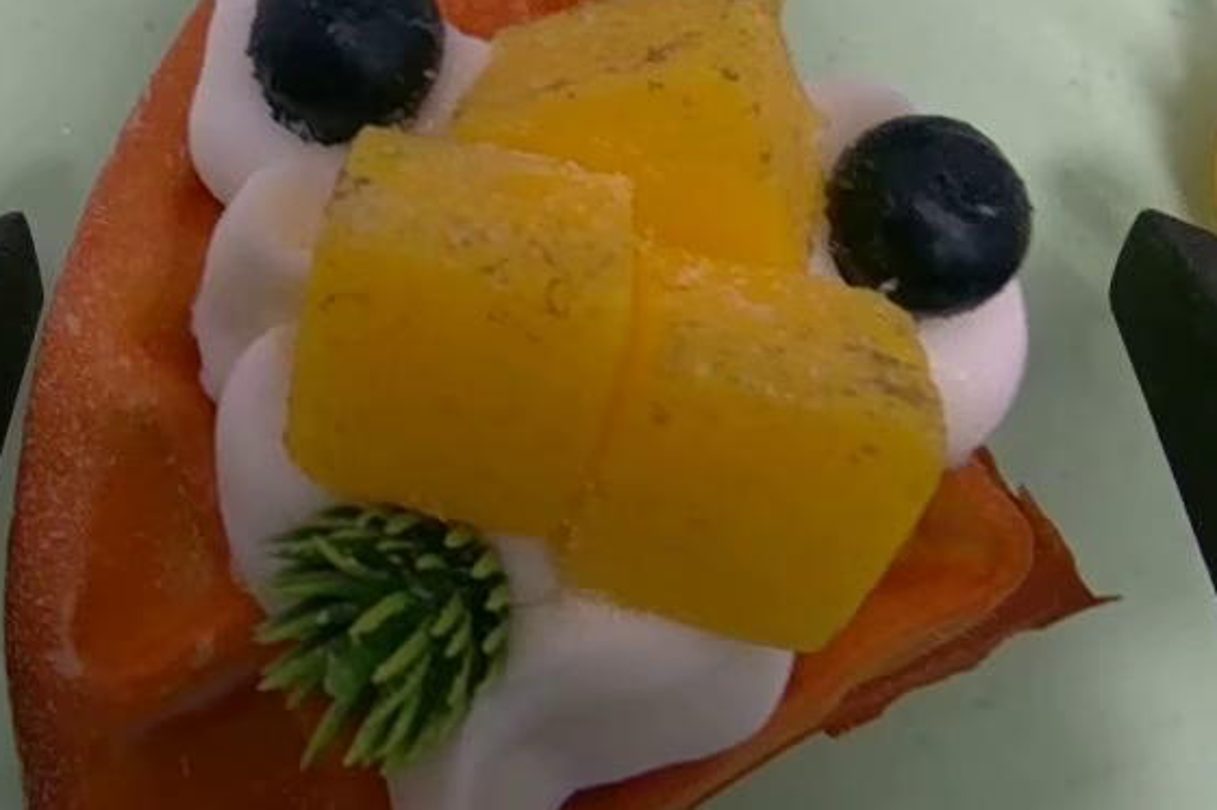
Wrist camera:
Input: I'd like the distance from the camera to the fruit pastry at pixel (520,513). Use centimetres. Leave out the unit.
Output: 8.4
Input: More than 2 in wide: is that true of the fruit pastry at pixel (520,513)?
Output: Yes
